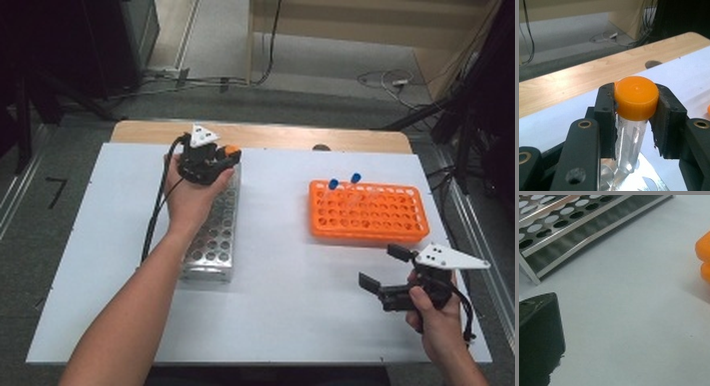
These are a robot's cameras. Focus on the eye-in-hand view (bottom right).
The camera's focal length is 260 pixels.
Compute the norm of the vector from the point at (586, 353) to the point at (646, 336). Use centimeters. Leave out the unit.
5.4
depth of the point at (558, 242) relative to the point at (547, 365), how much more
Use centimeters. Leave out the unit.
24.4
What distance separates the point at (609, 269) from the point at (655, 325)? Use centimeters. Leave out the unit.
10.7
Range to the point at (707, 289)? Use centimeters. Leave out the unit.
23.7
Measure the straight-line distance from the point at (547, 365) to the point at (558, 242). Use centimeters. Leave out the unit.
26.1
